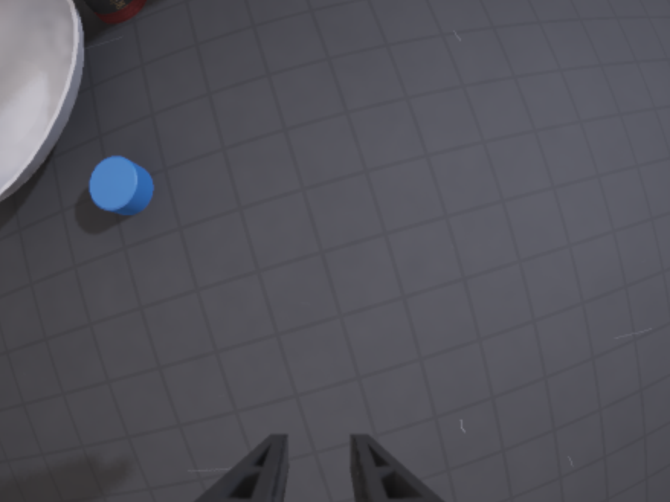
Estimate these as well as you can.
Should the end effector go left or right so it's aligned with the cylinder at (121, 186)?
left

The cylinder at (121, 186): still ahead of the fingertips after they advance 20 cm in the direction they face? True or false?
false

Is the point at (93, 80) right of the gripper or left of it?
left

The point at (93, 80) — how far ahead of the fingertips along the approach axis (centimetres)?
15.3

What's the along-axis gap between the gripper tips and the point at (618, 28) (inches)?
5.8

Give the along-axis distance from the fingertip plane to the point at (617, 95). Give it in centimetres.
14.9

